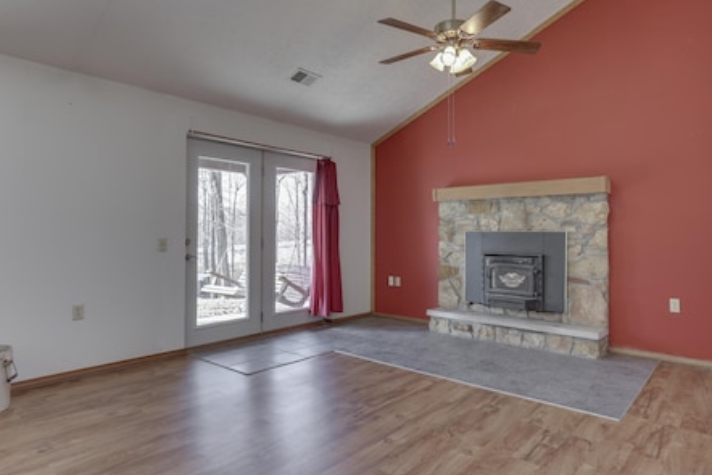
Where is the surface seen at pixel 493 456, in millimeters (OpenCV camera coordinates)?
(689, 1084, 2117)

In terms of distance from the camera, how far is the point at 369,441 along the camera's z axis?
2.33 meters

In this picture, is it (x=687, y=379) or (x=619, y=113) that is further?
(x=619, y=113)

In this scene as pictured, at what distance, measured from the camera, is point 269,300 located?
16.3ft

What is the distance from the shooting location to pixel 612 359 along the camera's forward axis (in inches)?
143

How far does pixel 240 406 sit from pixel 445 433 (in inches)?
52.3

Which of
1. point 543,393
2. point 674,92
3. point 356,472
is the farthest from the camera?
point 674,92

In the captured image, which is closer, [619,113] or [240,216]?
[619,113]

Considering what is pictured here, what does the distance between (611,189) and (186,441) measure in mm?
3897

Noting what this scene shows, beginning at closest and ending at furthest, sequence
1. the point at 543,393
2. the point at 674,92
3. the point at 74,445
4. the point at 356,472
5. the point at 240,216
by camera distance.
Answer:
the point at 356,472 → the point at 74,445 → the point at 543,393 → the point at 674,92 → the point at 240,216

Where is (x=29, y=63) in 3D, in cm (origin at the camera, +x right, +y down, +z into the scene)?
(-234, -126, 344)

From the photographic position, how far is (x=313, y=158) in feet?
17.5

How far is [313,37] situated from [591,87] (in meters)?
2.62

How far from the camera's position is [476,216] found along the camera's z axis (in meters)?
4.77

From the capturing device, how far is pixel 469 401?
111 inches

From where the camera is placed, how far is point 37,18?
300 centimetres

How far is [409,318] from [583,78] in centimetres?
333

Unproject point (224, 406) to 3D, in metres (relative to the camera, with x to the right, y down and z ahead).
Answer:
(-0.82, 1.09, 2.91)

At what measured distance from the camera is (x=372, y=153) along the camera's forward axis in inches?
238

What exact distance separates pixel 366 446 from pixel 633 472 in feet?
4.16

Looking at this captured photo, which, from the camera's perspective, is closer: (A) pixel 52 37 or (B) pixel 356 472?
(B) pixel 356 472

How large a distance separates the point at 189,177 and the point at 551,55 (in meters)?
3.73

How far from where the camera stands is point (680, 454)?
2031mm
